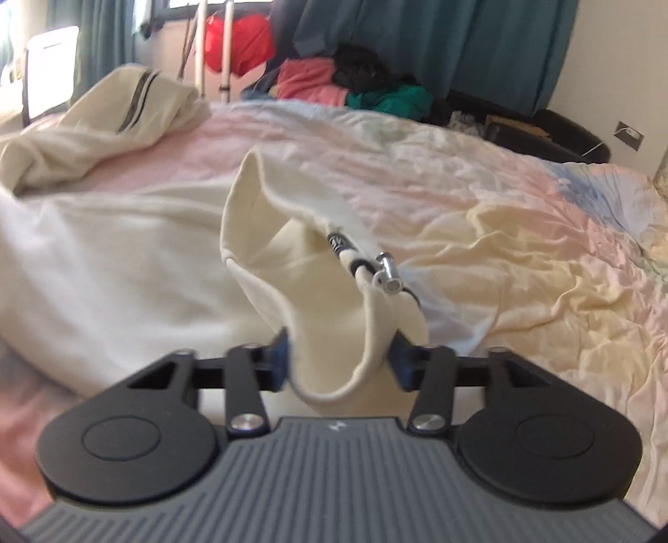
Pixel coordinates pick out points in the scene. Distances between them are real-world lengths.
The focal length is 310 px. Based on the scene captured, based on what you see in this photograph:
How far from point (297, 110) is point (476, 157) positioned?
344 mm

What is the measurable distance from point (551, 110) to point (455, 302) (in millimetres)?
1832

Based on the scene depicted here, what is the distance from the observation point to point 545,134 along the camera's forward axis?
1.049 metres

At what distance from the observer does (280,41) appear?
45.31 inches

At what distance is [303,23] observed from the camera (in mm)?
1139

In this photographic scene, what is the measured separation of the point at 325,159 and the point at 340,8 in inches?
49.55

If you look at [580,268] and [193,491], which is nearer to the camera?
[193,491]

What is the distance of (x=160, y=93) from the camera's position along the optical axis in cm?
38.1

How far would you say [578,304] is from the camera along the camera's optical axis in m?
0.294

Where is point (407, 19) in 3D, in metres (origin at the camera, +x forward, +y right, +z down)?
(1.143, 0.321, -1.158)

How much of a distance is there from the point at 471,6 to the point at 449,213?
4.730 feet

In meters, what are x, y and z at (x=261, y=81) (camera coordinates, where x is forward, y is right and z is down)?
(1.194, -0.351, -0.793)

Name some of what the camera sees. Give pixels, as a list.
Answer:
- metal-tipped drawstring [385,274]

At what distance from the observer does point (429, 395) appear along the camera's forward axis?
67 millimetres

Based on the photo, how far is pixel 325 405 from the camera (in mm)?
111

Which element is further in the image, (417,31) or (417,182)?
(417,31)

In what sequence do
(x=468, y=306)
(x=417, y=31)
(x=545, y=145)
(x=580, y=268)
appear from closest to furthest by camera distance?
(x=468, y=306), (x=580, y=268), (x=545, y=145), (x=417, y=31)

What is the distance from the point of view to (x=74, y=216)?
18.5 centimetres
